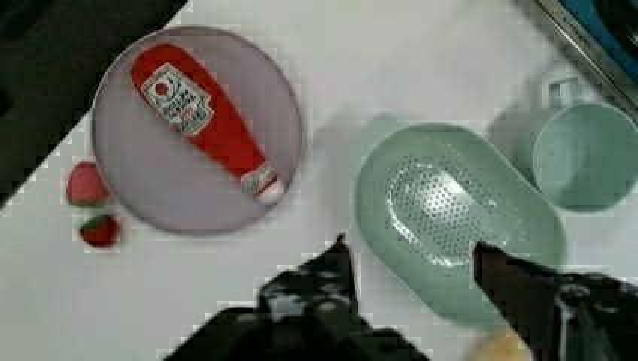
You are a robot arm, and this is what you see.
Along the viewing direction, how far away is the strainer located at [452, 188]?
0.545 meters.

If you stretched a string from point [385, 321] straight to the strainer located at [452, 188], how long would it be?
0.182 meters.

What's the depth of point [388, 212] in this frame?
0.547 meters.

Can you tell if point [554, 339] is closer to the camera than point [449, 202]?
Yes.

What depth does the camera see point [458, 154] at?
0.528 meters.

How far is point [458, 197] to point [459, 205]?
0.009 meters.

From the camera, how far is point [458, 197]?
0.546 meters.

